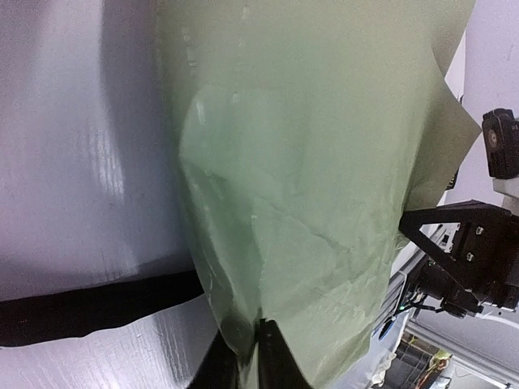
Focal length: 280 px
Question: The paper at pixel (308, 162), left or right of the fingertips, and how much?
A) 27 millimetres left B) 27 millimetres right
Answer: B) 27 millimetres right

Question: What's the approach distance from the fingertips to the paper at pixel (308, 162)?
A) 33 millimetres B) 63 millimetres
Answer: B) 63 millimetres

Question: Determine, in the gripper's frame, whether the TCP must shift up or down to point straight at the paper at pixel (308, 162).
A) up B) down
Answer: A) up

